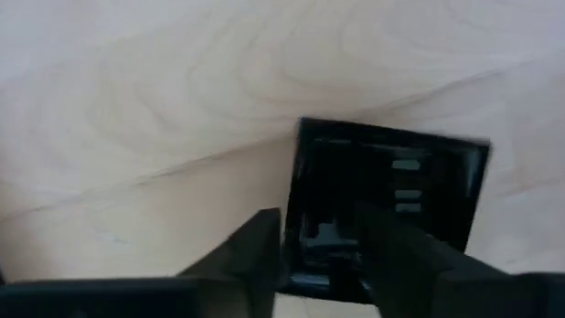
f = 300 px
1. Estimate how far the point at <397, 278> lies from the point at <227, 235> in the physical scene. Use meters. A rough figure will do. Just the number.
0.06
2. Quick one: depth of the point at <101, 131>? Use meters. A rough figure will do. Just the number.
0.11
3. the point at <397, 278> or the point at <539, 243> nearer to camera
point at <397, 278>
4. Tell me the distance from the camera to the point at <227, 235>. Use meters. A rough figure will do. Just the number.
0.11
